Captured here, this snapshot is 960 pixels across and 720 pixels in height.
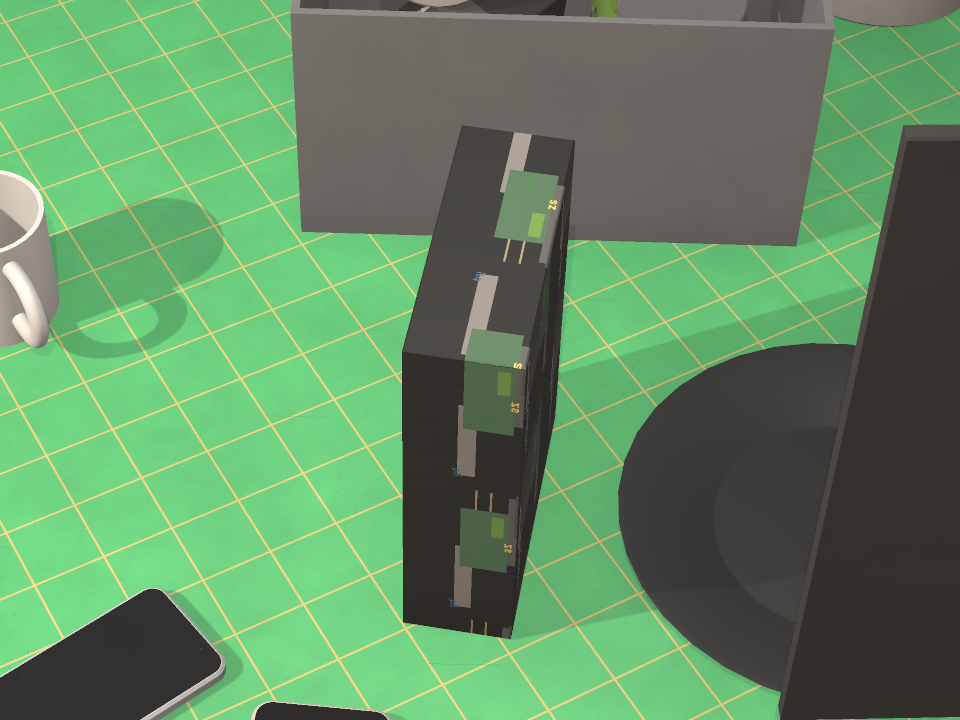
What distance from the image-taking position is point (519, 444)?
107.3 cm

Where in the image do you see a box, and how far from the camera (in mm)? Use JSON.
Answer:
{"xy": [483, 379], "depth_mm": 1044}

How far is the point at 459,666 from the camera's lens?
1.181 meters

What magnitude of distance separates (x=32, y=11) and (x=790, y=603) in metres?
0.662

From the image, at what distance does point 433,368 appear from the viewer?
104.4cm

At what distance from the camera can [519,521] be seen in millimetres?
1131

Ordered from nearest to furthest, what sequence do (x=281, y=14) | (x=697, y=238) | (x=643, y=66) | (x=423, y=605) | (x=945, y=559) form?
(x=945, y=559), (x=423, y=605), (x=643, y=66), (x=697, y=238), (x=281, y=14)

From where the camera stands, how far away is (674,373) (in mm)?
1318

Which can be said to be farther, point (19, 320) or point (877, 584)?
point (19, 320)

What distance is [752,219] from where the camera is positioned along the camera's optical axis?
4.503 ft

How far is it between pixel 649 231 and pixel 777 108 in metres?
0.121

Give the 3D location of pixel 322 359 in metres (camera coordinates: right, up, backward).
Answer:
(-0.091, 0.000, -1.319)

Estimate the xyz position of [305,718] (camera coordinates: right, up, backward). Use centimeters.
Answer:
(-8.7, -18.0, -114.8)

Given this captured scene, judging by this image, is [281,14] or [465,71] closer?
[465,71]

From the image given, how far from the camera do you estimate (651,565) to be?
3.964 feet

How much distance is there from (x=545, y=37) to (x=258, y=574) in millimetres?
335

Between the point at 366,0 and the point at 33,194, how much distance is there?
1.001 feet

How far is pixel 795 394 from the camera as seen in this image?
51.02 inches
